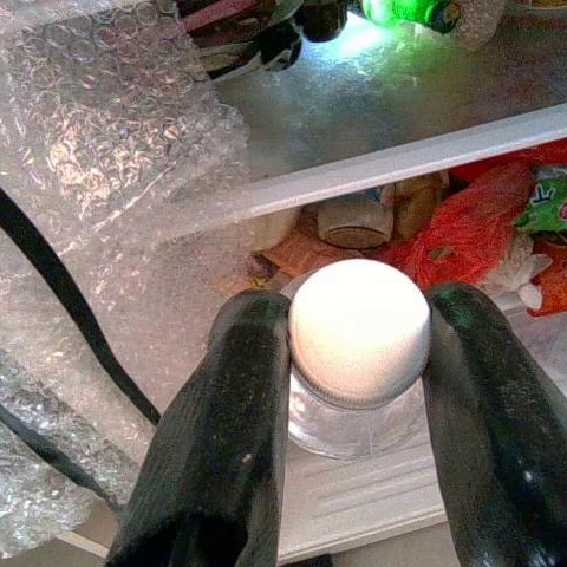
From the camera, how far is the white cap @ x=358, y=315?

The white cap @ x=358, y=315 appears at a camera distance of 8.8 cm.

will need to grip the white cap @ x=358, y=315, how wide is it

For the white cap @ x=358, y=315, the width is 2.6 cm.

